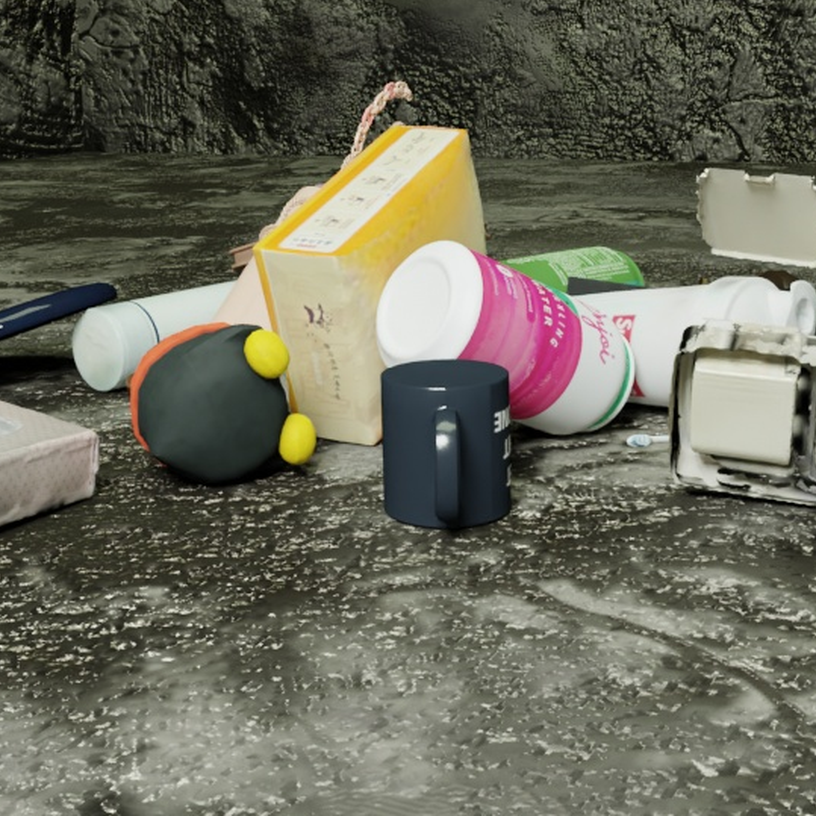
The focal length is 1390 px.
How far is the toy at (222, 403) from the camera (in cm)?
85.2
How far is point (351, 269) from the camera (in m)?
0.908
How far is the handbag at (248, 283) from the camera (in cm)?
103.4
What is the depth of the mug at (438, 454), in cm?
75.4
